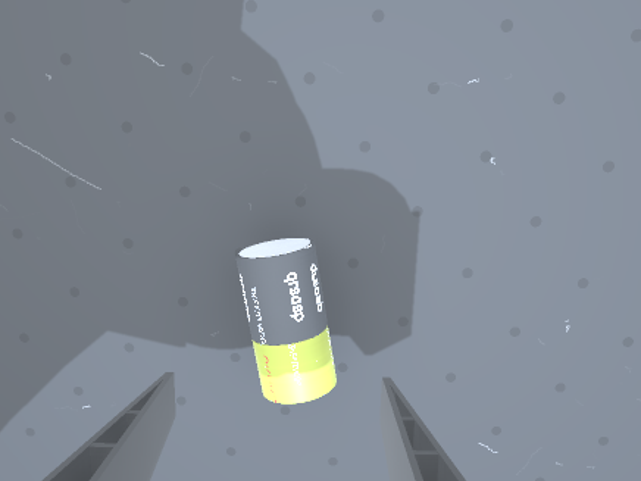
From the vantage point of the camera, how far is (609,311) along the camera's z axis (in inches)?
8.17

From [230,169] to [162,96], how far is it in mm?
32

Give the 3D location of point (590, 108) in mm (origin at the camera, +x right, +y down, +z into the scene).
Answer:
(85, -42, 194)

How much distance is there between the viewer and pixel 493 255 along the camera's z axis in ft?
0.672

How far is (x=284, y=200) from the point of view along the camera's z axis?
20.3 centimetres

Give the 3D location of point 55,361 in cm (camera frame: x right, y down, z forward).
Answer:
(-10.0, 4.5, 21.9)

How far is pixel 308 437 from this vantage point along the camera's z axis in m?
0.222

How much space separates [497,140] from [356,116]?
1.82 inches

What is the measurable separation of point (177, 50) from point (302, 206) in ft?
0.209

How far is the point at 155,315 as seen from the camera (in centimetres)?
21.4

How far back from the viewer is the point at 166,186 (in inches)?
8.01

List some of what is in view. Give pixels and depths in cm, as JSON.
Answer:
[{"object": "battery", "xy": [287, 319], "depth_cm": 18.5}]

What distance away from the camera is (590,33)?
0.189 metres

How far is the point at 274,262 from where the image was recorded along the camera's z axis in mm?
181

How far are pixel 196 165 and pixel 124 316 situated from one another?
6.2cm
